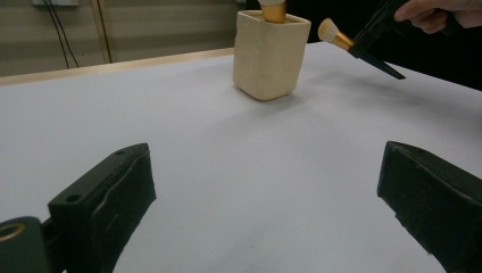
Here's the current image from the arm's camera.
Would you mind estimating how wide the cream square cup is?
About 9.7 cm, judging by the image.
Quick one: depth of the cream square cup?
That's 30.8 cm.
